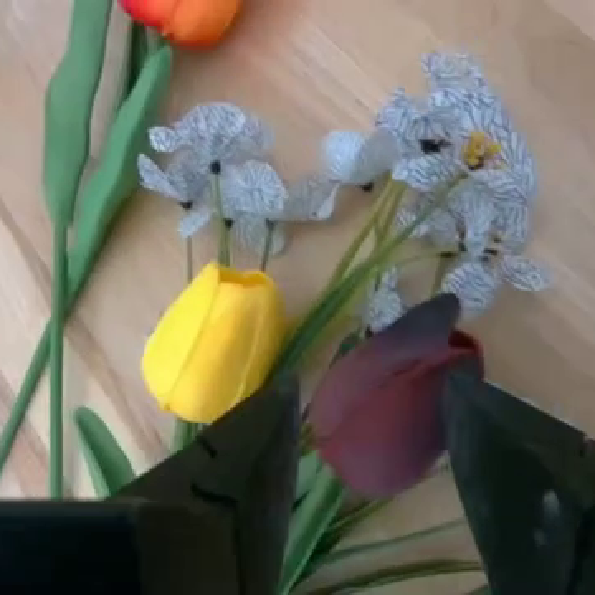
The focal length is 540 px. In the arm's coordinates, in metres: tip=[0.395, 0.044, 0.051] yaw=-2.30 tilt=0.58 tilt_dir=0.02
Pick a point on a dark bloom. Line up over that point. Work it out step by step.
Dark bloom: pixel (385, 410)
Where the gripper would land: (383, 387)
Gap right in the image ≈ 0.000 m
Gap up in the image ≈ -0.005 m
Image right, in the arm's axes = (cos(yaw), sin(yaw)) = (cos(-2.30), sin(-2.30)) = (-0.666, -0.746)
Image up, in the arm's axes = (-sin(yaw), cos(yaw)) = (0.746, -0.666)
Move = gap right * image right + gap up * image up = 0.000 * (-0.666, -0.746) + (-0.005) * (0.746, -0.666) = (-0.004, 0.003) m
Target = tip + move = (0.395, 0.044) + (-0.004, 0.003) = (0.391, 0.047) m
Distance to move = sqrt((-0.004)^2 + 0.003^2) = 0.005 m
Lined up to begin with (within 0.02 m)? 0.005 < 0.02, so yes
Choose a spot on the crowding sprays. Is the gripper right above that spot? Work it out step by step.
Crowding sprays: pixel (458, 157)
Where the gripper would land: (383, 387)
Gap right in the image ≈ 0.010 m
Gap up in the image ≈ 0.062 m
Image right, in the arm's axes = (cos(yaw), sin(yaw)) = (cos(-2.30), sin(-2.30)) = (-0.666, -0.746)
Image up, in the arm's axes = (-sin(yaw), cos(yaw)) = (0.746, -0.666)
Move = gap right * image right + gap up * image up = 0.010 * (-0.666, -0.746) + 0.062 * (0.746, -0.666) = (0.040, -0.049) m
Target = tip + move = (0.395, 0.044) + (0.040, -0.049) = (0.435, -0.005) m
Distance to move = sqrt(0.040^2 + (-0.049)^2) = 0.063 m
Lined up (within 0.02 m)? 0.063 >= 0.02, so no
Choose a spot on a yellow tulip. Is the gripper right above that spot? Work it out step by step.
Yellow tulip: pixel (214, 344)
Where the gripper would land: (383, 387)
Gap right in the image ≈ -0.048 m
Gap up in the image ≈ 0.008 m
Image right, in the arm's axes = (cos(yaw), sin(yaw)) = (cos(-2.30), sin(-2.30)) = (-0.666, -0.746)
Image up, in the arm's axes = (-sin(yaw), cos(yaw)) = (0.746, -0.666)
Move = gap right * image right + gap up * image up = -0.048 * (-0.666, -0.746) + 0.008 * (0.746, -0.666) = (0.038, 0.030) m
Target = tip + move = (0.395, 0.044) + (0.038, 0.030) = (0.433, 0.074) m
Distance to move = sqrt(0.038^2 + 0.030^2) = 0.048 m
Lined up (within 0.02 m)? 0.048 >= 0.02, so no
